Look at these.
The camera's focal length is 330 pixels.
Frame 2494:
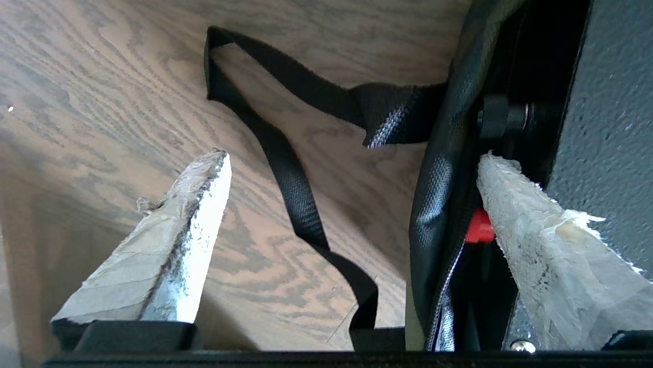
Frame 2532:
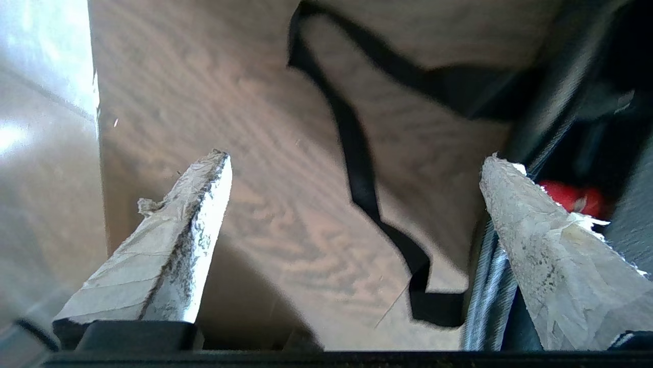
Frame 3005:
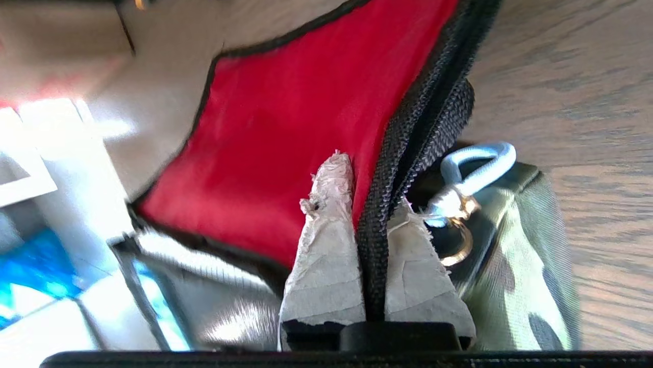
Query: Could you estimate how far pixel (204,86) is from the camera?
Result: 361 millimeters
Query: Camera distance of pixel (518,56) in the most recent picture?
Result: 202 millimeters
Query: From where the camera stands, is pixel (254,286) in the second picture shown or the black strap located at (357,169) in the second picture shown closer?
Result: the black strap located at (357,169) in the second picture shown
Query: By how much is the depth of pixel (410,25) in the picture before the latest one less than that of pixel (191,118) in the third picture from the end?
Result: 45 millimeters
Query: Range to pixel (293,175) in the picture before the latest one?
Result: 353 millimeters
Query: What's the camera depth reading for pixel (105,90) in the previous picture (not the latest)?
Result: 396 millimeters
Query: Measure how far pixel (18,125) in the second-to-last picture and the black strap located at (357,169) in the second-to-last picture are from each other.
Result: 530 millimeters
